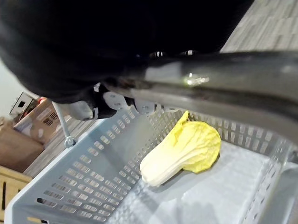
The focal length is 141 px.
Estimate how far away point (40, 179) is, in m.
0.183
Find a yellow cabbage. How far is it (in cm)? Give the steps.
Position in the image: (181, 156)
Endpoints: (156, 186), (210, 126)
Size in the image = √((210 − 156)² + (186 − 126)²) = 81 px
Physical size ≈ 16.2 cm
Depth = focal length × physical size / size in the image = 141 × 16.2 / 81 = 28.2 cm
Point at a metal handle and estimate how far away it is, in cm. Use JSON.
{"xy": [242, 75], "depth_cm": 4.1}
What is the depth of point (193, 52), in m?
0.063
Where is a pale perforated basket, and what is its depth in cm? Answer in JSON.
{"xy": [83, 177], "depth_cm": 22.7}
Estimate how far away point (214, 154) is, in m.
0.273
